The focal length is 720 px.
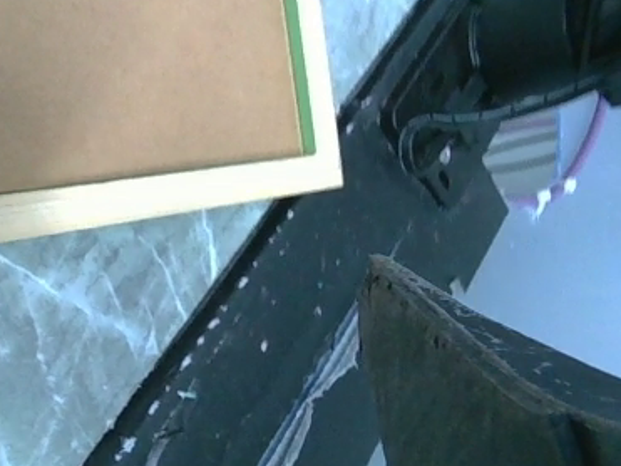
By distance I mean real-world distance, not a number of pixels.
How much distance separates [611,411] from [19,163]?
0.651 ft

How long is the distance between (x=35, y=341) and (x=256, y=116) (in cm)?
12.8

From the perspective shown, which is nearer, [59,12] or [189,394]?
[59,12]

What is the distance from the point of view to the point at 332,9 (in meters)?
0.355

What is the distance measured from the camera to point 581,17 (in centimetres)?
37.3

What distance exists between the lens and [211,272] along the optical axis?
0.299 m

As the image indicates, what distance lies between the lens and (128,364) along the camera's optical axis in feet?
0.884

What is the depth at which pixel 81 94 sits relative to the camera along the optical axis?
244 millimetres

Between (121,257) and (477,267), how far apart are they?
22.9cm

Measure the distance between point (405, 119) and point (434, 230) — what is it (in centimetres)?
6.2

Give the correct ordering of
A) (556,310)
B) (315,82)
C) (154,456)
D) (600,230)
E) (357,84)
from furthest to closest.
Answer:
1. (600,230)
2. (556,310)
3. (357,84)
4. (315,82)
5. (154,456)

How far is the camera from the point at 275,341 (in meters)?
0.322

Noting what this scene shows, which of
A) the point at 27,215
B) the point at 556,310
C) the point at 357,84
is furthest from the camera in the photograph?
the point at 556,310

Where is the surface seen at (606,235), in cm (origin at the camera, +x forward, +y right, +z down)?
(54.7, 20.4, 0.0)

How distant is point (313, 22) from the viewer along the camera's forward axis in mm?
319

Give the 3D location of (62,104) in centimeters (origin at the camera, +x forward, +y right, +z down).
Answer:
(23.9, -8.6, -4.4)

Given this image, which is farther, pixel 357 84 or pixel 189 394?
pixel 357 84

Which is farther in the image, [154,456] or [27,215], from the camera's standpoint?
[154,456]

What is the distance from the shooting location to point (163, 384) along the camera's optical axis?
0.281 meters

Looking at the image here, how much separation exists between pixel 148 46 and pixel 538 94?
228 mm

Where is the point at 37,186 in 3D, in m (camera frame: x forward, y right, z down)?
(0.231, -0.092, -0.015)

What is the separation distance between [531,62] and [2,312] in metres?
0.291

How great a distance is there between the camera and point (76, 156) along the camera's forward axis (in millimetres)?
242
